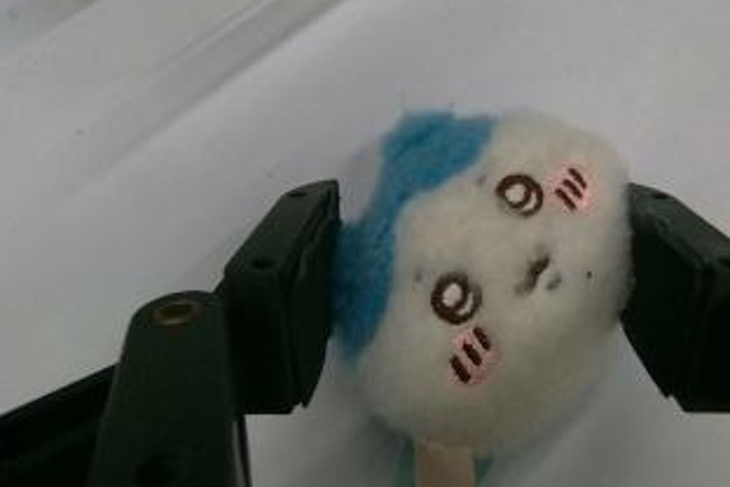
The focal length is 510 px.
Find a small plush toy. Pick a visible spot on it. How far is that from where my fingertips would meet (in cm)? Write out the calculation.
Where the fingertips would meet: pixel (485, 224), depth ≈ 11.2 cm
Small plush toy: pixel (483, 279), depth ≈ 7.4 cm
Forward = object depth − fingertip depth = 7.4 − 11.2 = -3.8 cm
Right of the fingertips ≈ -0.4 cm
Down from the fingertips ≈ 0.7 cm
Distance = √(forward² + right² + down²) = √((-3.8)² + (-0.4)² + 0.7²) = 3.9 cm
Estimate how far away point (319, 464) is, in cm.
11.0
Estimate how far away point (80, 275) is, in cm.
11.5
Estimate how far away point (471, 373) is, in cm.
7.3
